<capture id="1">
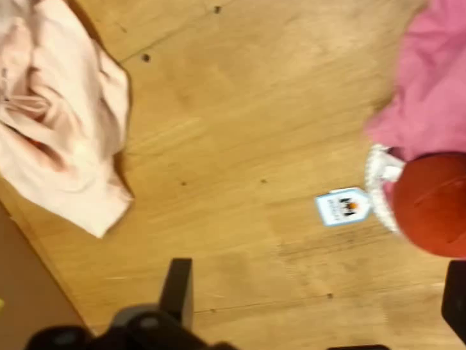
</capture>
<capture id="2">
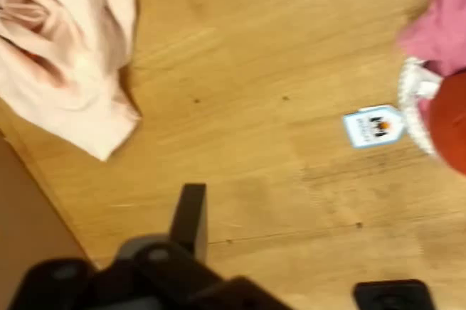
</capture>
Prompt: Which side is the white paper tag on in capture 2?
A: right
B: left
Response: A

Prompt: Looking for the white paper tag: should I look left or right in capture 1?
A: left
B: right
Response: B

